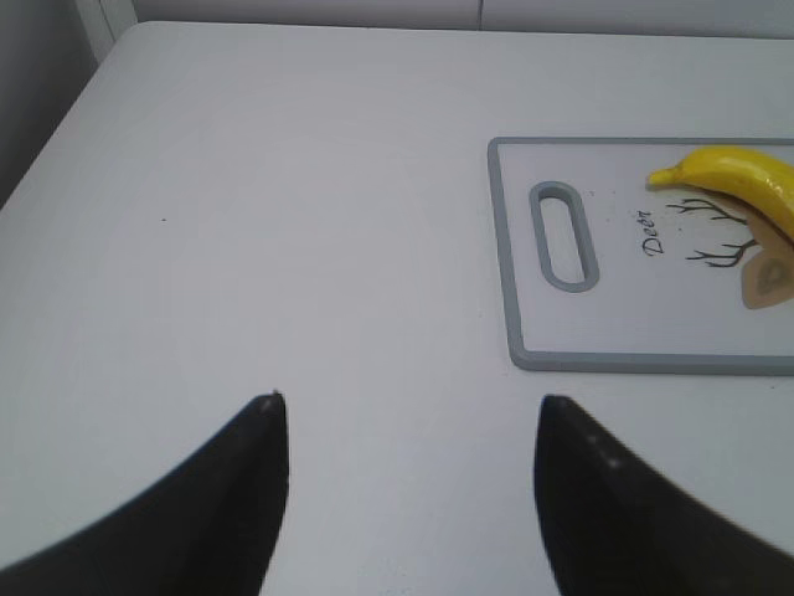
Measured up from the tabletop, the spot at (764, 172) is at 35 millimetres.
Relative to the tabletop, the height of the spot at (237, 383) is 0 millimetres.
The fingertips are 219 millimetres off the tabletop.
